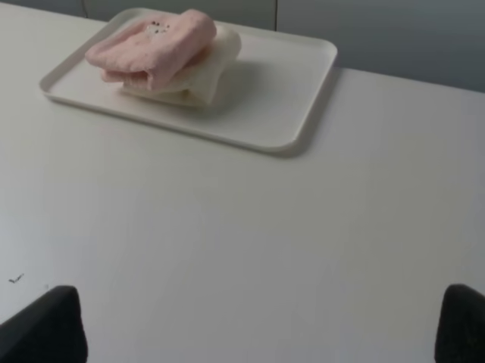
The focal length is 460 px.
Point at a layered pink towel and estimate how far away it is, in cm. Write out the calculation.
Position in the image: (144, 56)
Endpoints: (103, 79), (213, 21)
Size in the image = sqrt((213 - 103)^2 + (79 - 21)^2) = 124 px
Real size ≈ 16.3 cm
Distance from the camera = focal length * real size / size in the image = 460 * 16.3 / 124 = 60.5 cm
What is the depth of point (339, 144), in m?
0.56
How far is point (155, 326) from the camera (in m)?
0.40
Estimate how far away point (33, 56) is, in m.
0.70
